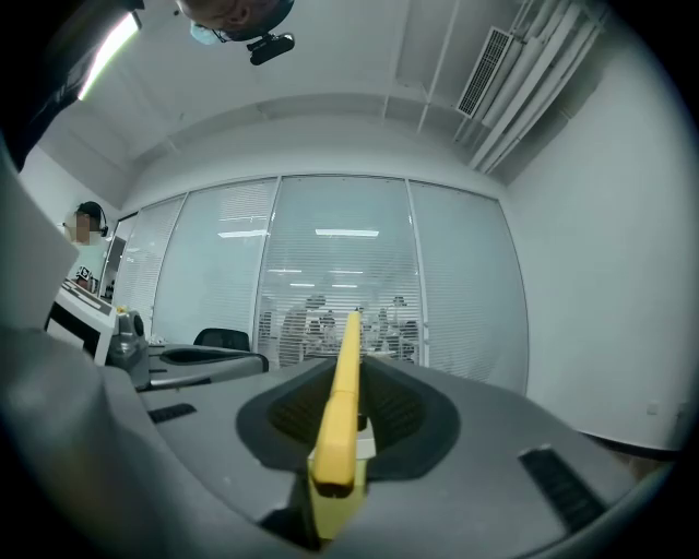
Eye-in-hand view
| pixel (468, 204) depth from viewpoint | 118.2 cm |
| pixel (297, 265) z distance from camera | 102.2 cm |
| pixel (306, 289) z distance from camera | 99.0 cm |
| pixel (240, 296) depth | 94.9 cm |
| camera depth of pixel (413, 250) | 106.4 cm |
| depth of pixel (300, 286) | 99.3 cm |
